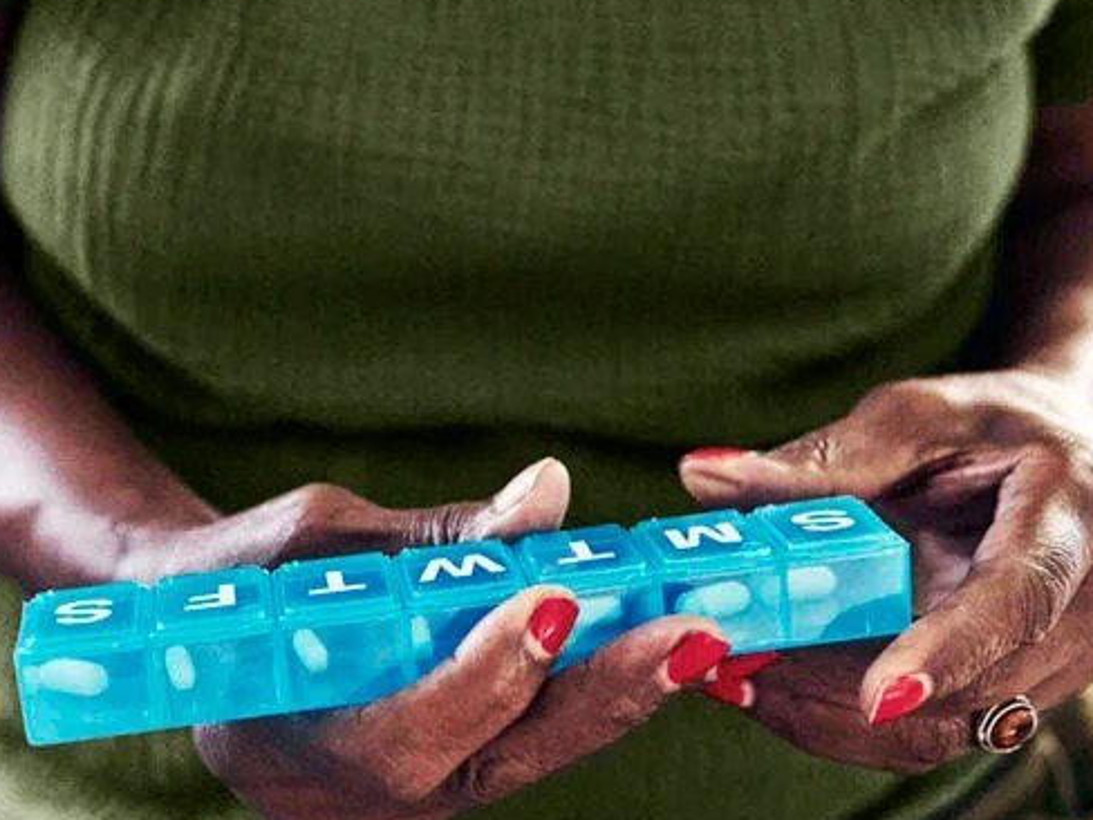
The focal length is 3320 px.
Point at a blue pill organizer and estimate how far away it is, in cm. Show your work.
Position in the image: (435, 608)
Edge pixels: (14, 671), (903, 552)
Size in pixels = √((903 − 14)² + (671 − 552)²) = 897 px
Real size ≈ 18.9 cm
Depth = focal length × real size ÷ size in pixels = 3320 × 18.9 ÷ 897 = 70.0 cm
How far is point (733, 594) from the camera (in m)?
0.707
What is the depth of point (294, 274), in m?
0.836
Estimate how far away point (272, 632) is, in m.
0.691
